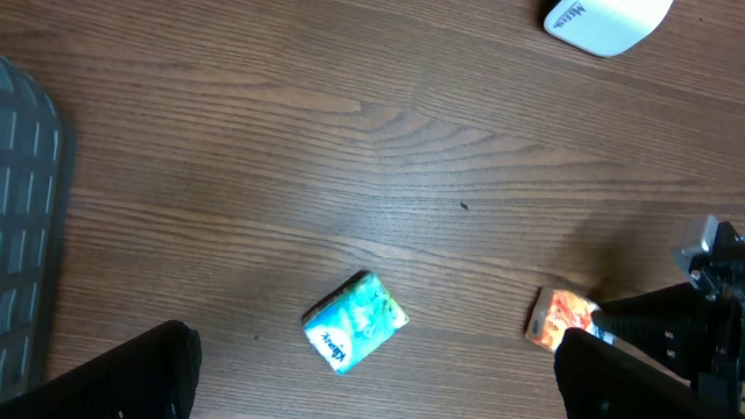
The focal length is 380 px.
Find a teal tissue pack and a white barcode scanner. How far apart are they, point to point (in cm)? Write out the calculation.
Teal tissue pack: at (357, 319), depth: about 31.0 cm
White barcode scanner: at (601, 25), depth: about 34.3 cm
Offset in the image plane: about 34.1 cm
Depth offset = 34.3 - 31.0 = 3.3 cm
Distance = sqrt(offset in the image plane^2 + depth offset^2) = sqrt(34.1^2 + 3.3^2) = 34.3 cm
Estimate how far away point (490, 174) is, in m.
0.362
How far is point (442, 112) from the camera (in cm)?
35.6
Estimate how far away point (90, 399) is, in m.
0.063
